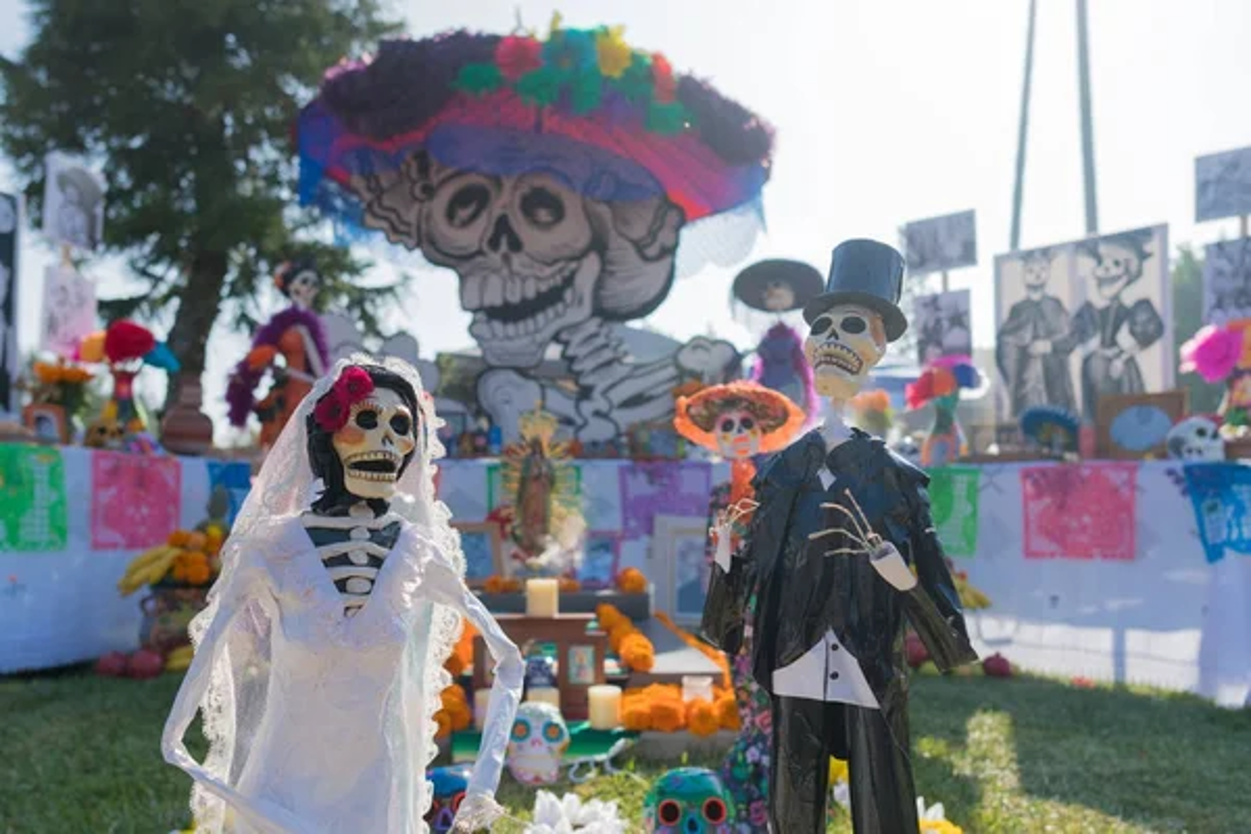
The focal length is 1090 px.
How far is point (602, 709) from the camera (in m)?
5.332
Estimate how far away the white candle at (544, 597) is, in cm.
590.6
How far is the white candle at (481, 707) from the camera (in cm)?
547.3
